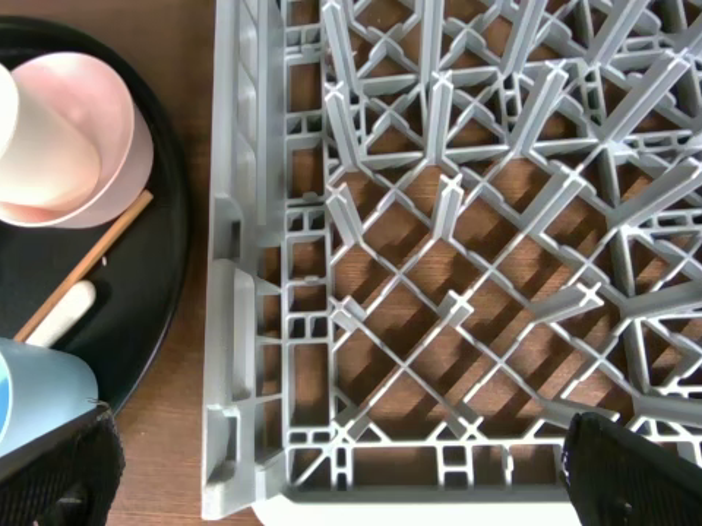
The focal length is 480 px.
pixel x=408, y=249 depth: 31 cm
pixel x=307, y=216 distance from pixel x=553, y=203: 15 cm
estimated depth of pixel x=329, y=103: 24 cm
